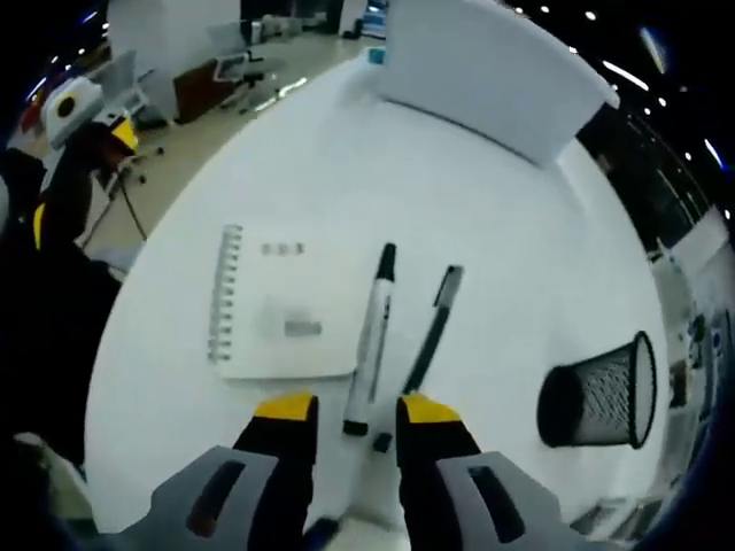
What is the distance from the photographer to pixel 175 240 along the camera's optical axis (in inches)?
6.41

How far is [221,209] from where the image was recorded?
0.597ft

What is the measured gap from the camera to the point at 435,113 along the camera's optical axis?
31.7 centimetres

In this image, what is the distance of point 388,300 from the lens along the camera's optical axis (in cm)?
16.7

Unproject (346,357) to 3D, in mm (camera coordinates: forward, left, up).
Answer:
(137, 8, -43)

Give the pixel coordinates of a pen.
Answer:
[433, 340]

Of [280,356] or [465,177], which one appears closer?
[280,356]

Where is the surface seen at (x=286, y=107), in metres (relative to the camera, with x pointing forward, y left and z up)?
(0.278, 0.109, 0.261)

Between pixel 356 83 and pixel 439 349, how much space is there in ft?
1.61

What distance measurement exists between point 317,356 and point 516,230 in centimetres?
24.3

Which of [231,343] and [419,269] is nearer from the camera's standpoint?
[231,343]

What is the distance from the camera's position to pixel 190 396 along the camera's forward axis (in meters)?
0.12

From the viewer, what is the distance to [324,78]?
36.0 cm

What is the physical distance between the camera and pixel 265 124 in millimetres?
251

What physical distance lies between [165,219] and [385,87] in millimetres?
367

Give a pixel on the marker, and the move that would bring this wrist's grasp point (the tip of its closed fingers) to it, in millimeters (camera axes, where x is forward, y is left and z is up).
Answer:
(371, 339), offset (26, 4, 20)

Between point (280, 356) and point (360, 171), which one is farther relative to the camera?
point (360, 171)

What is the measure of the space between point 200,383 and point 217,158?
0.754ft

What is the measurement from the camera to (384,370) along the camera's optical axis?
14.6 cm
